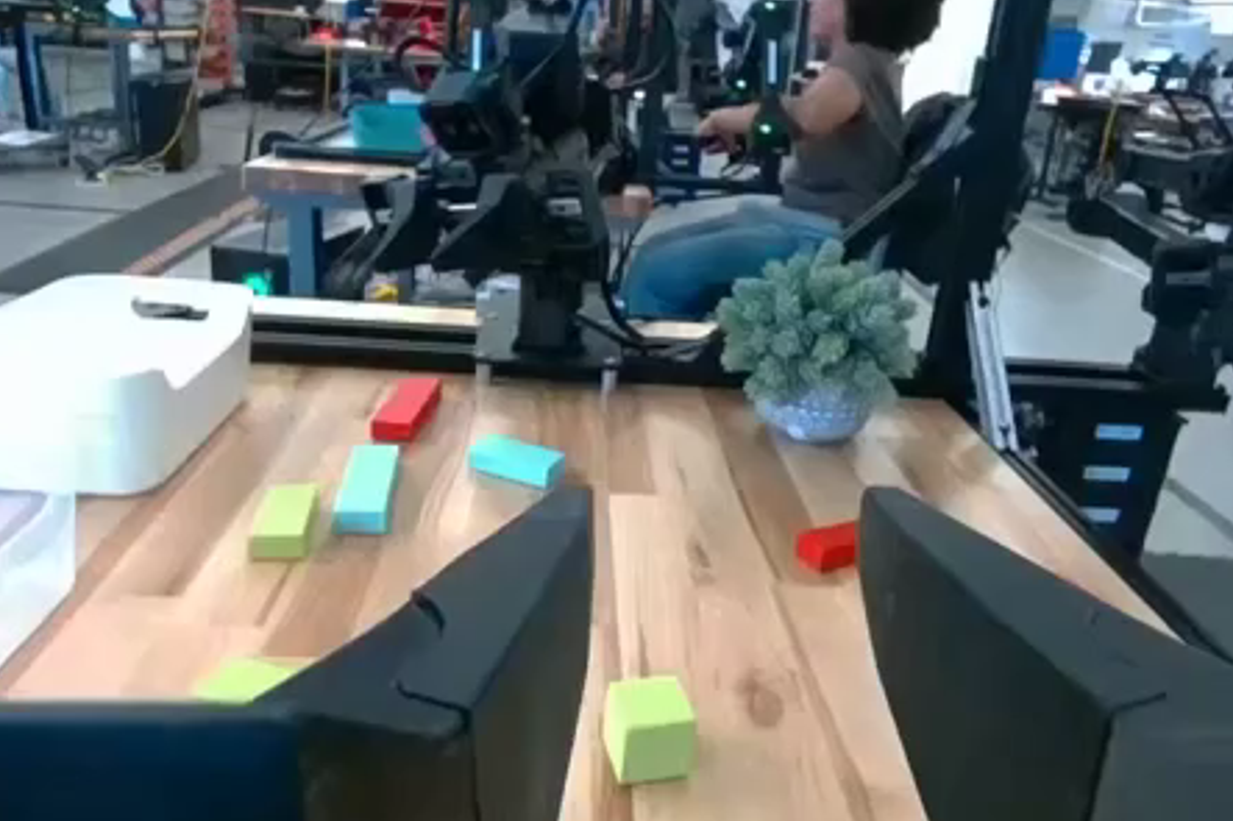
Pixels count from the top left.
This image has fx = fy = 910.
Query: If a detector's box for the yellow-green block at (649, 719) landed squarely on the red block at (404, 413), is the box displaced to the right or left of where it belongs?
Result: Left
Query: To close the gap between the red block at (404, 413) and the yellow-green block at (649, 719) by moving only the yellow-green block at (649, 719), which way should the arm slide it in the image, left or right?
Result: Left
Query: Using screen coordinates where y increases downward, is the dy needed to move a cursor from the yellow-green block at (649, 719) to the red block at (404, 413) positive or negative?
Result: Negative
